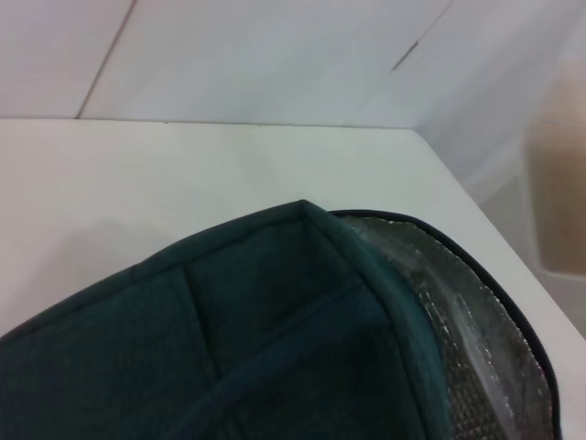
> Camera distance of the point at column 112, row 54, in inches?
17.3
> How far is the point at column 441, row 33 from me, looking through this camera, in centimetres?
69.6
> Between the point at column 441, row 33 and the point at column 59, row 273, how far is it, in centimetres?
53.9
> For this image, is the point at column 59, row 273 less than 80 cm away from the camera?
Yep
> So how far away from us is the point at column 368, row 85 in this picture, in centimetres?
71.2
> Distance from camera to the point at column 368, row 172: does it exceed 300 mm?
Yep
